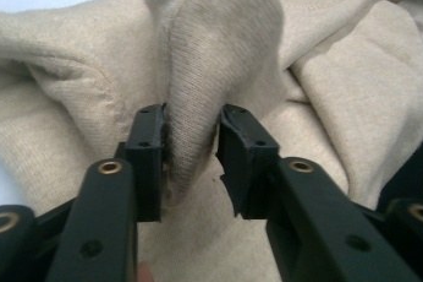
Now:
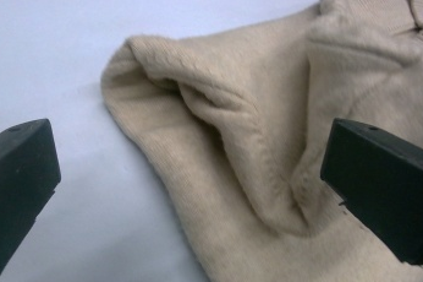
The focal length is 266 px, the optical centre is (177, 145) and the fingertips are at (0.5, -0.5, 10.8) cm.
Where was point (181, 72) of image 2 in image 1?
[6, 46]
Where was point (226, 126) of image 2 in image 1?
[67, 98]
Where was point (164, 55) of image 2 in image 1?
out of view
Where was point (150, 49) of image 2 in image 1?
out of view
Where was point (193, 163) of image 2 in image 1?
[47, 149]
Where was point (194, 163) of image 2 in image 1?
[49, 149]
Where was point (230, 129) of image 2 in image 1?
[71, 99]
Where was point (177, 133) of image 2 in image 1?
[31, 119]
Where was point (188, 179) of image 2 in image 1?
[37, 167]
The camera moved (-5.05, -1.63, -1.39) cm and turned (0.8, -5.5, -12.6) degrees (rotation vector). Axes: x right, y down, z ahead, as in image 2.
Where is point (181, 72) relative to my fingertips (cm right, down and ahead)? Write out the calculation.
In image 1: (6, 46)
Lens distortion: small
Without the rotation = (6, 46) rotated by (-0.8, 5.5, 12.6) degrees = (64, 25)
Disparity in x = 64 - 181 = -117 px
Pixels from centre = 64 - 177 = -113 px
Depth = (focal length * move right - pixels from centre * move ahead) / disparity = (266 * (-5.05) - (-113) * (-1.39)) / (-117) = (-1343.3 - 157.07) / (-117) = -1500.37 / (-117) = 12.8 cm
Right of the camera = (x - centre x) * depth / focal length = (181 - 177) * 12.8 / 266 = 0.2 cm
Down from the camera = (y - centre y) * depth / focal length = (72 - 145) * 12.8 / 266 = -3.5 cm
From the fingertips = (right, down, depth) - fingertips = (0.2, -3.5, 12.8) - (0.5, -0.5, 10.8) = (-0.3, -3.0, 2.0) cm
If I closed now, would that point be between the fingertips? no
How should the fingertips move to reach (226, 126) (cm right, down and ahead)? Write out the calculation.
In image 1: (67, 98)
Lens distortion: small
Without the rotation = (67, 98) rotated by (-0.8, 5.5, 12.6) degrees = (108, 84)
Disparity in x = 108 - 226 = -118 px
Pixels from centre = 108 - 177 = -69 px
Depth = (focal length * move right - pixels from centre * move ahead) / disparity = (266 * (-5.05) - (-69) * (-1.39)) / (-118) = (-1343.3 - 95.91) / (-118) = -1439.21 / (-118) = 12.2 cm
Right of the camera = (x - centre x) * depth / focal length = (226 - 177) * 12.2 / 266 = 2.2 cm
Down from the camera = (y - centre y) * depth / focal length = (126 - 145) * 12.2 / 266 = -0.9 cm
From the fingertips = (right, down, depth) - fingertips = (2.2, -0.9, 12.2) - (0.5, -0.5, 10.8) = (1.7, -0.4, 1.4) cm
If I closed now, would that point be between the fingertips? maybe
